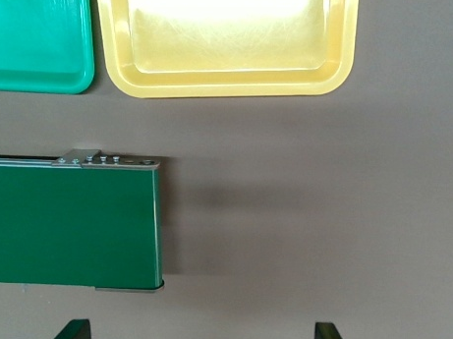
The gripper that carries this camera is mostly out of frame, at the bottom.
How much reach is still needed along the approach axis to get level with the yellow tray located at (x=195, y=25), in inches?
11.0
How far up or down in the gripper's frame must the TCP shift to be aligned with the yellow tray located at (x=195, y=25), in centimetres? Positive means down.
-21.4
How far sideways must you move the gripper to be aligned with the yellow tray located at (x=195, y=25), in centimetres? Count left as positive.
2.7
